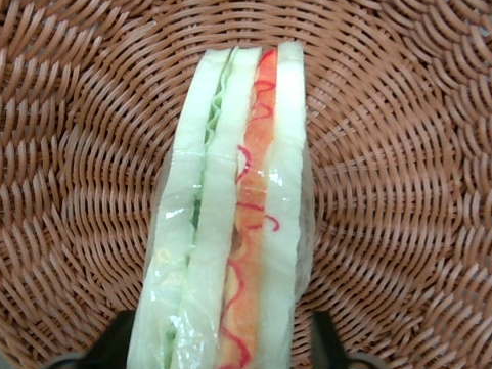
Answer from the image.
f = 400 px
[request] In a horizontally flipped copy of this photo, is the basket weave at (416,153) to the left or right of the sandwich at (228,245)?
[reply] left
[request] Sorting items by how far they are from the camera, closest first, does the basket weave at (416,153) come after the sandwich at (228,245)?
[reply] yes
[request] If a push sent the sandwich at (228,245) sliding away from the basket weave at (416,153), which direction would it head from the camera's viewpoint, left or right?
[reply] left
